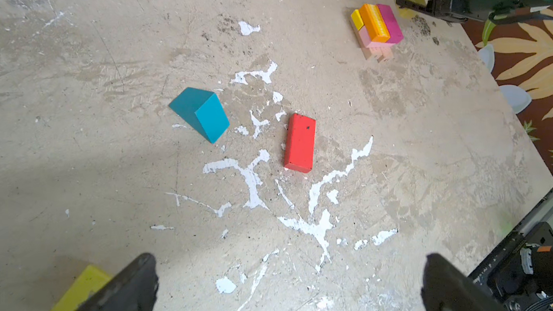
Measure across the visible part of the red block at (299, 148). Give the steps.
True size ≈ 6.2 cm
Edges: (297, 171), (303, 115)
Apparent size = √((303 − 297)² + (171 − 115)²) = 56 px
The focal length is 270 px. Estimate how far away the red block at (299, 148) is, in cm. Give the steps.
Depth = focal length × true size ÷ apparent size = 270 × 6.2 ÷ 56 = 29.9 cm
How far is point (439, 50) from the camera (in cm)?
54.4
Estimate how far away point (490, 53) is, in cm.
66.3
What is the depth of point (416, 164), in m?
0.39
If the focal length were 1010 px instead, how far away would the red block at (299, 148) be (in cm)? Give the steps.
Depth = focal length × true size ÷ apparent size = 1010 × 6.2 ÷ 56 = 111.8 cm
